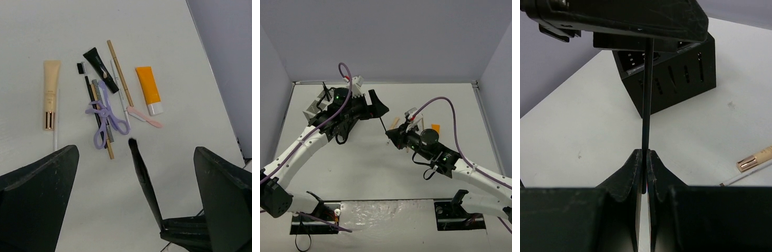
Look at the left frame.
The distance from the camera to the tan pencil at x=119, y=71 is 19 in.
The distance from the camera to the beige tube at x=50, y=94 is 15 in.
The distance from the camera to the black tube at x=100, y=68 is 18 in.
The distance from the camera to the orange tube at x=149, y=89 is 20 in.
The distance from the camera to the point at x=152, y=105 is 20 in.
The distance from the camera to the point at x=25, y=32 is 16 in.
